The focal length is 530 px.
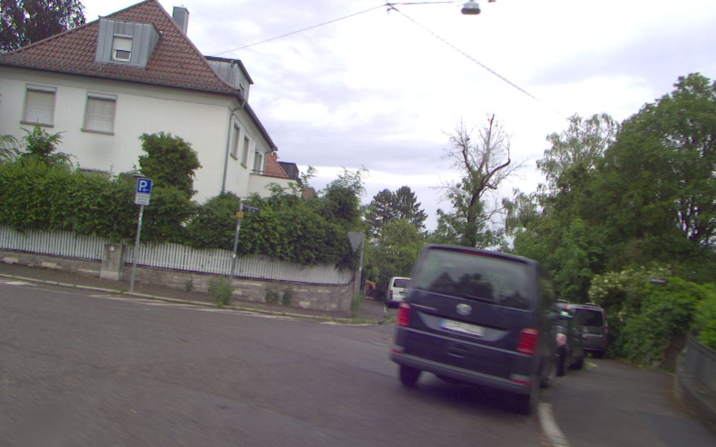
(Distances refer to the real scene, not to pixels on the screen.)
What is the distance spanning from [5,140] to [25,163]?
5345 mm

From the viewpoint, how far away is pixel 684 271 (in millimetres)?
18385

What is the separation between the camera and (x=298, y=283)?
1921 cm

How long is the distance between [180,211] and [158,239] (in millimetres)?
1167

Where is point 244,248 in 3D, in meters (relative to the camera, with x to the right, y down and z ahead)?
(-3.81, 0.84, 17.96)

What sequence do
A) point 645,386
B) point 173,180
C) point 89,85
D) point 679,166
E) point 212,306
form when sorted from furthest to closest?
1. point 89,85
2. point 679,166
3. point 173,180
4. point 212,306
5. point 645,386

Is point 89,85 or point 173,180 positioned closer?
point 173,180

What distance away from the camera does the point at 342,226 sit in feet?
68.4

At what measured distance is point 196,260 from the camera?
17730mm

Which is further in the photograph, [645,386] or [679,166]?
[679,166]

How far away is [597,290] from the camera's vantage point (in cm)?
1963

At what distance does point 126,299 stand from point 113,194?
238 inches

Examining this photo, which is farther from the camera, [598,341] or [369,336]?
[598,341]

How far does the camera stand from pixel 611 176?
22.6 metres

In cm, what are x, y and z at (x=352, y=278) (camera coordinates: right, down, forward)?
(-28, 278, 2775)

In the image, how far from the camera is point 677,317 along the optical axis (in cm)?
1617

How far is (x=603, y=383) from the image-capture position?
35.0 ft

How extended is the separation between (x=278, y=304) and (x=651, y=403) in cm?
1206

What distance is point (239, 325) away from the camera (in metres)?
10.8

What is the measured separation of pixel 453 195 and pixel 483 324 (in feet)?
112

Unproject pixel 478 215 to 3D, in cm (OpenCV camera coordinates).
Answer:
(867, -49, 3841)

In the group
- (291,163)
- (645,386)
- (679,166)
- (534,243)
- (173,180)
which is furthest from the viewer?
(291,163)

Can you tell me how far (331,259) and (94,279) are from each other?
801 cm
